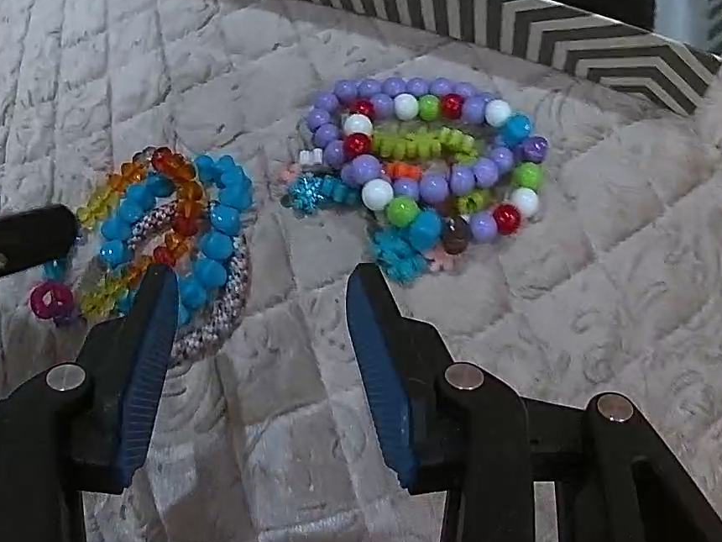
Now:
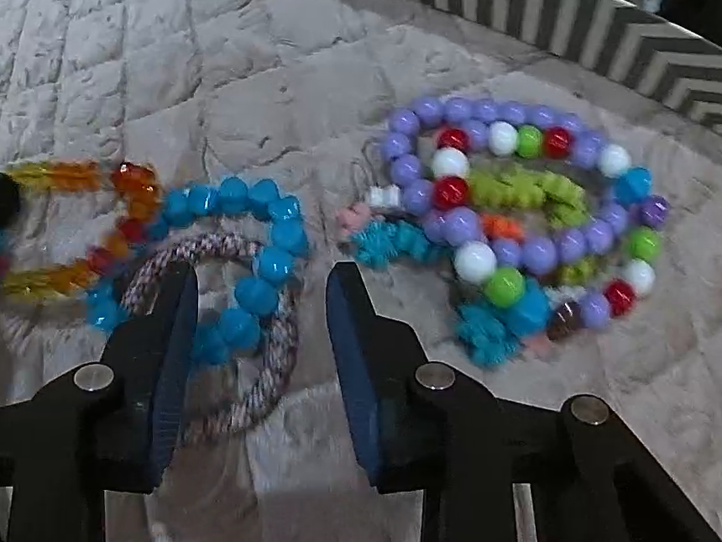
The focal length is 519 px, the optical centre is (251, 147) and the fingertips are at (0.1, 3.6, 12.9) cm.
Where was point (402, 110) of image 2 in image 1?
[325, 93]
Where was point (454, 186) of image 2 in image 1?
[358, 140]
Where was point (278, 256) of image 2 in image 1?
[226, 210]
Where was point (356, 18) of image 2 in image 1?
[291, 28]
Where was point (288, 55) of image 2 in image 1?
[239, 61]
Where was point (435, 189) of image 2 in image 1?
[345, 144]
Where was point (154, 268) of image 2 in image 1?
[138, 232]
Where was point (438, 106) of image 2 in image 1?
[353, 87]
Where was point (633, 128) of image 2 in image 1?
[524, 89]
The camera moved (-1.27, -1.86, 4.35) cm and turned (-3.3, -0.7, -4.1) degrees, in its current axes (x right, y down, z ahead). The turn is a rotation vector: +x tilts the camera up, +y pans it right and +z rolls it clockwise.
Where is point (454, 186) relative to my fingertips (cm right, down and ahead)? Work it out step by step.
Same point in image 1: (358, 140)
Lens distortion: too large to triangulate
Depth by eye ≈ 12.0 cm
Right of the camera ≈ 5.0 cm
Down from the camera ≈ 0.9 cm
From the fingertips = (right, down, depth) - fingertips = (5.0, 0.9, 12.0) - (0.1, 3.6, 12.9) = (4.9, -2.7, -0.9) cm
Would the fingertips close on that exact spot? no
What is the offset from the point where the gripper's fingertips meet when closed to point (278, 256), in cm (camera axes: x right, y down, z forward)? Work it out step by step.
Same point in image 1: (226, 210)
Lens distortion: small
Without the rotation = (226, 210) rotated by (3.3, 0.7, 4.1) degrees = (229, 178)
Disparity in y = 178 - 256 = -78 px
Pixels from centre = 178 - 147 = 31 px
Depth = (focal length · move down - pixels from centre · move ahead) / disparity = (519 · (-1.86) - 31 · 4.35) / (-78) = (-965.34 - 134.85) / (-78) = -1100.19 / (-78) = 14.1 cm
Right of the camera = (x - centre x) · depth / focal length = (278 - 251) · 14.1 / 519 = 0.7 cm
Down from the camera = (y - centre y) · depth / focal length = (256 - 147) · 14.1 / 519 = 3.0 cm
From the fingertips = (right, down, depth) - fingertips = (0.7, 3.0, 14.1) - (0.1, 3.6, 12.9) = (0.6, -0.6, 1.2) cm
Would the fingertips close on that exact spot? maybe
